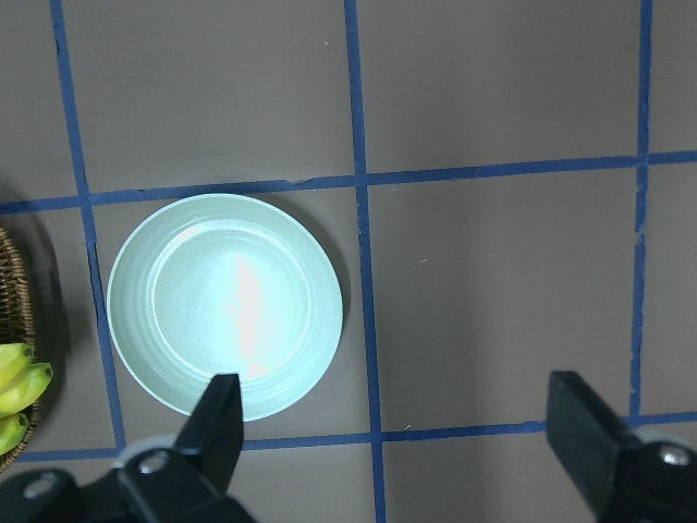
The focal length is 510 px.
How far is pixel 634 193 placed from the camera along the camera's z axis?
0.437m

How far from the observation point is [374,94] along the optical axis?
0.424 metres

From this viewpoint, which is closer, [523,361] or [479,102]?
[479,102]

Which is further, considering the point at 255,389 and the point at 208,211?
the point at 255,389

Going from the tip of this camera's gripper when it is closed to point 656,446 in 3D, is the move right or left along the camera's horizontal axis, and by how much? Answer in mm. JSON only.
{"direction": "right", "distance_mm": 51}

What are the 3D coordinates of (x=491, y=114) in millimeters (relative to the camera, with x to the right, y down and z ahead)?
(113, -121, 427)

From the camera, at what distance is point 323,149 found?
43.2cm

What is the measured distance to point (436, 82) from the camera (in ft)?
1.386

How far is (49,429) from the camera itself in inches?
18.69

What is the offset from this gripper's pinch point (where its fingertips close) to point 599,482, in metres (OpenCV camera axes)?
(0.043, 0.011, -0.045)

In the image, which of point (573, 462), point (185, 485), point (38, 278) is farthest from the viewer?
point (38, 278)

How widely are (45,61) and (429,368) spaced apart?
1.380 feet

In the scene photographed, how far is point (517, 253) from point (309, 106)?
8.61 inches

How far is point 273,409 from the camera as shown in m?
0.445

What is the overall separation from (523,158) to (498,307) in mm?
131

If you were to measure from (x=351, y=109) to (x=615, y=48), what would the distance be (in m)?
0.223

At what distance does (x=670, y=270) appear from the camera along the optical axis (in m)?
0.449

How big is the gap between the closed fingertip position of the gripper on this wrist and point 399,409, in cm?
32.8

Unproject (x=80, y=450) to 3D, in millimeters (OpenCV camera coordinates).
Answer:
(-261, 180, 478)

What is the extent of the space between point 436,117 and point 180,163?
0.722ft

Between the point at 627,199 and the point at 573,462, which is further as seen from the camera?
the point at 627,199

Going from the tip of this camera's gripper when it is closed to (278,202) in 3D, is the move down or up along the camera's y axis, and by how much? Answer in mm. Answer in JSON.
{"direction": "up", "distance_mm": 88}

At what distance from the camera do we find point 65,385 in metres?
0.467

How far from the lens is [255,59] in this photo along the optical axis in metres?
0.420

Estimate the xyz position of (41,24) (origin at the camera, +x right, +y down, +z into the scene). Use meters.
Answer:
(-0.259, -0.193, 0.416)

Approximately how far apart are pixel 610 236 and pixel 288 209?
28.1 cm

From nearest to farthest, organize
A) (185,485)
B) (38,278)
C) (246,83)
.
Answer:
1. (185,485)
2. (246,83)
3. (38,278)
